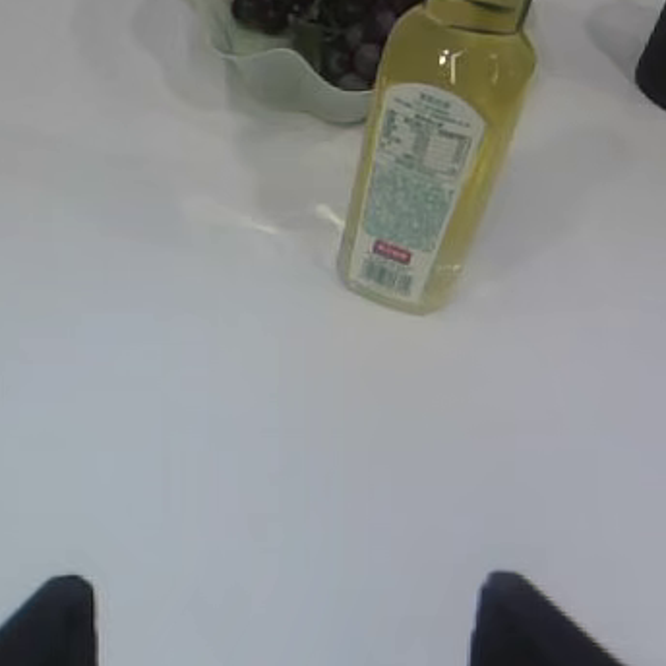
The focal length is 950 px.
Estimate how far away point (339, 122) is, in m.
0.55
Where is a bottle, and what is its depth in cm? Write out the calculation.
Pixel: (457, 62)
Edge pixels: (374, 102), (507, 144)
Apparent size = sqrt((507 - 374)^2 + (144 - 102)^2) = 139 px
Physical size: about 5.6 cm
Distance = focal length * physical size / apparent size = 950 * 5.6 / 139 = 38.3 cm
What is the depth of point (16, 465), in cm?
39.4
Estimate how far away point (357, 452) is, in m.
0.41
